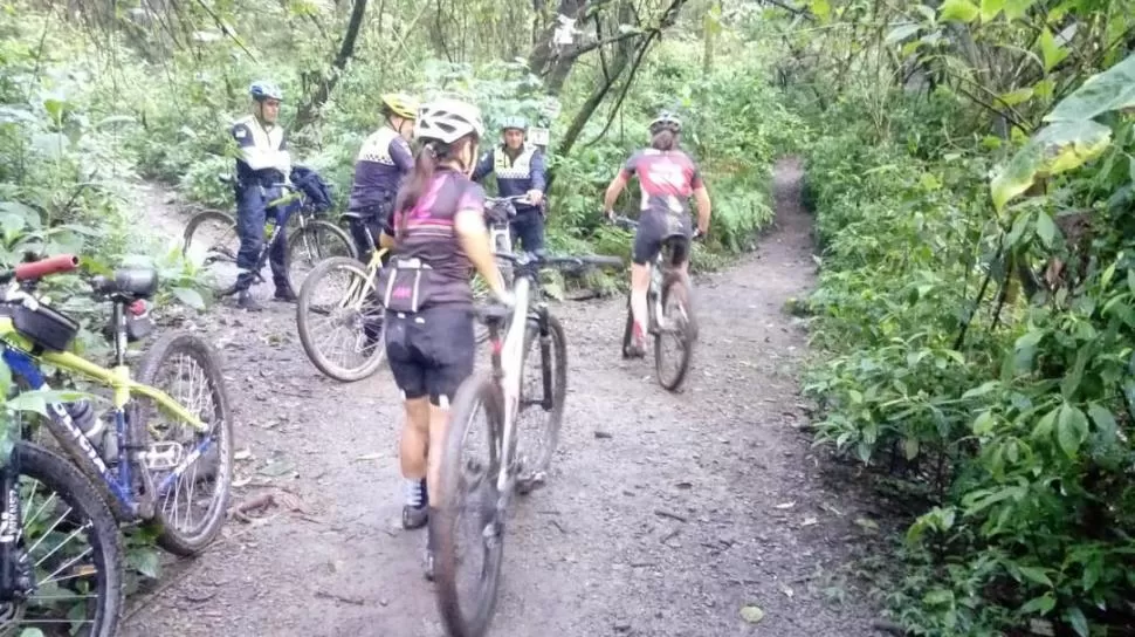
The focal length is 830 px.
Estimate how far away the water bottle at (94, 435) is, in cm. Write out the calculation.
Endpoints: (68, 402), (115, 460)
True span ≈ 30.1 cm
Apparent span = √((115 - 68)² + (460 - 402)²) = 75 px
Depth = focal length × true span / apparent span = 830 × 30.1 / 75 = 333.1 cm
